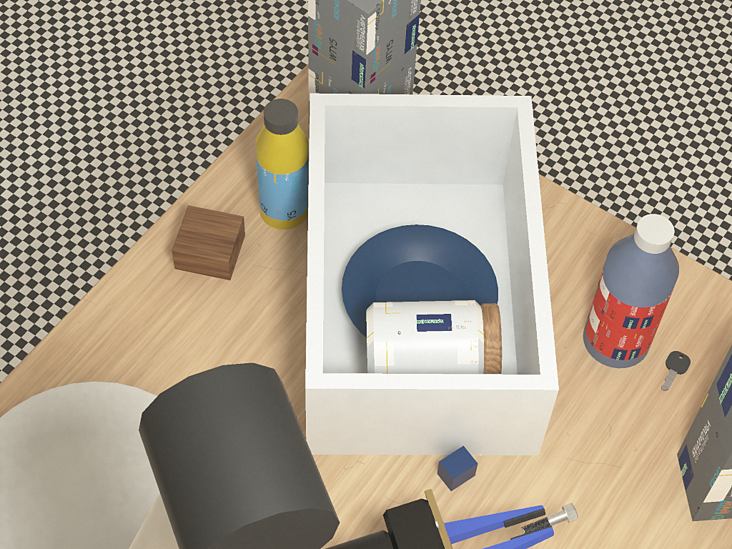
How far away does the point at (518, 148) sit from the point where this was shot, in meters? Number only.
1.26
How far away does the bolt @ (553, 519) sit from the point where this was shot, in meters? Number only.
1.05
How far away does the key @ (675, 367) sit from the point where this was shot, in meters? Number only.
1.26
